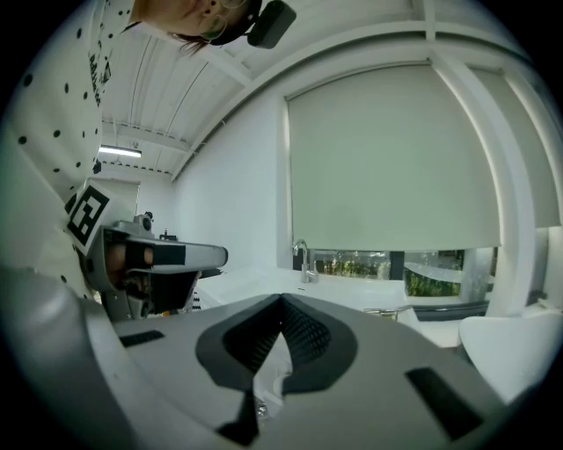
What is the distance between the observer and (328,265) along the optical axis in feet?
3.593

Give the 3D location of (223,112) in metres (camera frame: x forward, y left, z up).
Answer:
(1.289, 0.770, 1.489)

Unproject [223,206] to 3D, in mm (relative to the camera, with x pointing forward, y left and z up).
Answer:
(1353, 650, 224)

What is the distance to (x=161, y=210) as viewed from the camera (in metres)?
2.658

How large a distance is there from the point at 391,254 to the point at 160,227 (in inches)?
166.57

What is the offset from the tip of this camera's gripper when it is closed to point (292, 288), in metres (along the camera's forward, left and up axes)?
(0.585, -0.060, -0.286)

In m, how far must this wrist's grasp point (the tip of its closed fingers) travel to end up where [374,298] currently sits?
0.611

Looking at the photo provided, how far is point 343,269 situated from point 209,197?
1725 millimetres

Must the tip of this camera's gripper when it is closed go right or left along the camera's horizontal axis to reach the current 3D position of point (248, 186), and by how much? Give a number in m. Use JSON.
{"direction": "left", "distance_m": 0.295}

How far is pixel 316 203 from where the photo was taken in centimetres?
93.1

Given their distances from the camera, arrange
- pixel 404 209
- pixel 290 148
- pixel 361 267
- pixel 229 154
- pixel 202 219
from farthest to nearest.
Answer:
pixel 202 219 > pixel 229 154 > pixel 290 148 > pixel 361 267 > pixel 404 209

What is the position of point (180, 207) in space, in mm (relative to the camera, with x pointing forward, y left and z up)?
(2456, 2234, 434)

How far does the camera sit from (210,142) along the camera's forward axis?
1719mm

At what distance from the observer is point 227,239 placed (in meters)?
1.287

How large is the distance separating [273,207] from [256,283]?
0.526m

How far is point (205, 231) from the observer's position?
1623mm

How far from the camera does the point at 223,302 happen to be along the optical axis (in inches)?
17.49

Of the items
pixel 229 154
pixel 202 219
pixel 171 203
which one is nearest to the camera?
pixel 229 154

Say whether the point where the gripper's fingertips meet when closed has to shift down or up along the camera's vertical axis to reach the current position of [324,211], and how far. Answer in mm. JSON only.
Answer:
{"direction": "up", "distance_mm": 166}

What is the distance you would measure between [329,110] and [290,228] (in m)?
1.052

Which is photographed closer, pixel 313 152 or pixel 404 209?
pixel 404 209

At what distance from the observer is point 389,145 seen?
2.044 ft

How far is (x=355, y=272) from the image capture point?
3.120 ft

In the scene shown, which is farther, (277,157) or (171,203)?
(171,203)

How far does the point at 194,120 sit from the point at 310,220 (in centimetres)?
228.6

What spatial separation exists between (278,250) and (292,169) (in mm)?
679

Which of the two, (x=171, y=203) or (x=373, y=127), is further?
(x=171, y=203)
